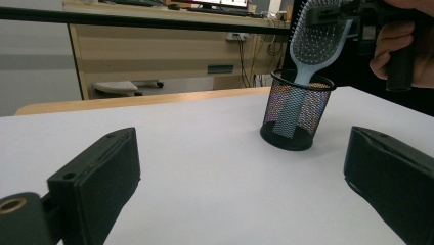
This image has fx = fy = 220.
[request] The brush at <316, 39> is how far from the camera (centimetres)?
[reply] ~30.6 cm
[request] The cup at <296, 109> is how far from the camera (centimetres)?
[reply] ~29.7 cm
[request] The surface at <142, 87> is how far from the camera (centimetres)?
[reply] ~210.5 cm
